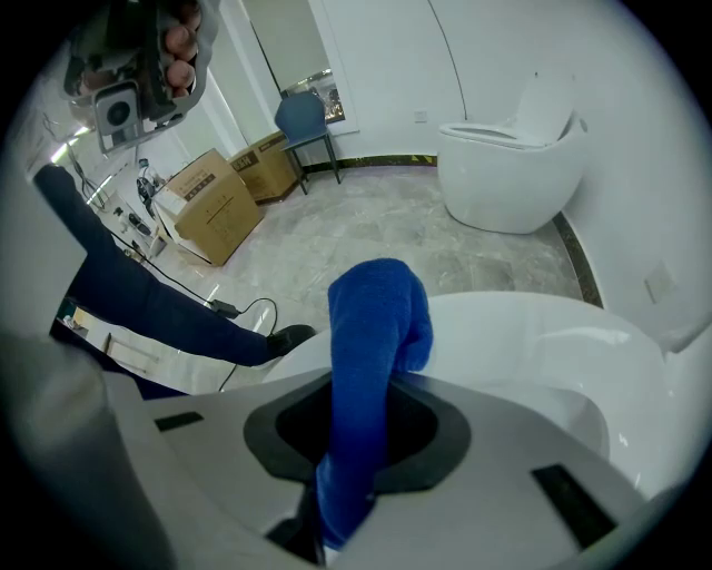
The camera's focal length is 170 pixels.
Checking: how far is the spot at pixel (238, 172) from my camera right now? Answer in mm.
Estimated at 1141 mm.
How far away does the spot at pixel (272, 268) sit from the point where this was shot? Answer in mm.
The camera is 867 mm from the spot at pixel (272, 268).
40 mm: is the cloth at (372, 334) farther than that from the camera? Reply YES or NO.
YES
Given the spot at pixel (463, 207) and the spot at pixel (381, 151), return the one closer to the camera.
That's the spot at pixel (463, 207).
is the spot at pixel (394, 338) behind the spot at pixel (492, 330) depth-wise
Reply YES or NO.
NO
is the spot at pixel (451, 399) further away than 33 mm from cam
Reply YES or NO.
YES
